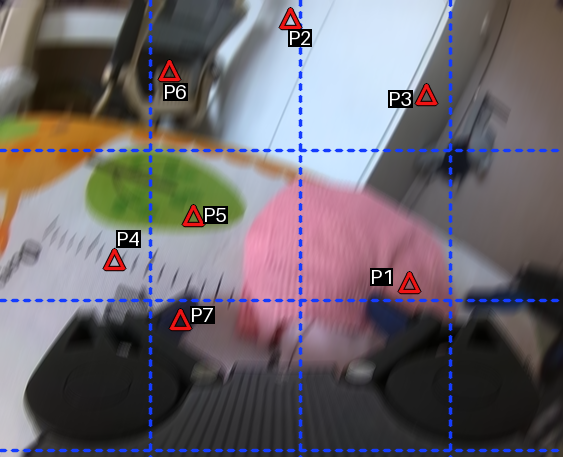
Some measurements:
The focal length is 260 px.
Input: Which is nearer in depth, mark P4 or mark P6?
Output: Mark P4 is closer.
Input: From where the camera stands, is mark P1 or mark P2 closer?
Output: That's mark P1.
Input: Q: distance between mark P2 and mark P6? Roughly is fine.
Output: 49 cm or so.
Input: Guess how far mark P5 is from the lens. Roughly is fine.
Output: Maybe 21 cm.
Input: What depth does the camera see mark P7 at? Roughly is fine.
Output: I'd estimate 11 cm.
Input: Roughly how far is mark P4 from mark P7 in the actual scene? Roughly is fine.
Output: I get 7 cm.
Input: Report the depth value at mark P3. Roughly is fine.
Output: It's 64 cm away.
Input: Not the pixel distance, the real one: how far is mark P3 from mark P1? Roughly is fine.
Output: Estimated: 74 cm.
